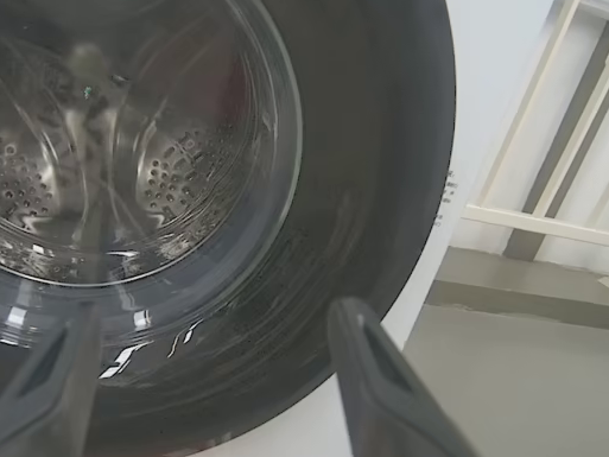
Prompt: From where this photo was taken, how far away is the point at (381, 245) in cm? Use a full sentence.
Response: The z-distance from the camera to the point at (381, 245) is 41.8 centimeters.

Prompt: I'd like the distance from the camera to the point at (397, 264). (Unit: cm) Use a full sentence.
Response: From the lens, the point at (397, 264) is about 41.9 centimeters away.

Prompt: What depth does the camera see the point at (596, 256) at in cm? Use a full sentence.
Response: The point at (596, 256) appears at a camera distance of 172.9 centimeters.

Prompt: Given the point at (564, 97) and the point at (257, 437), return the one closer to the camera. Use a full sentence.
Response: Out of the point at (564, 97) and the point at (257, 437), closest to the camera is the point at (257, 437).

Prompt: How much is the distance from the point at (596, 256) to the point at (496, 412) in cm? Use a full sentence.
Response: As the crow flies, the point at (596, 256) to the point at (496, 412) is 76.5 centimeters.

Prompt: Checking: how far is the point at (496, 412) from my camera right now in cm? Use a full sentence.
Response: The point at (496, 412) sits 116.3 centimeters from the camera.

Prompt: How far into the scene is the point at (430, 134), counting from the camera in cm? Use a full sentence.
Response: The distance between the camera and the point at (430, 134) comes out to 38.5 centimeters.

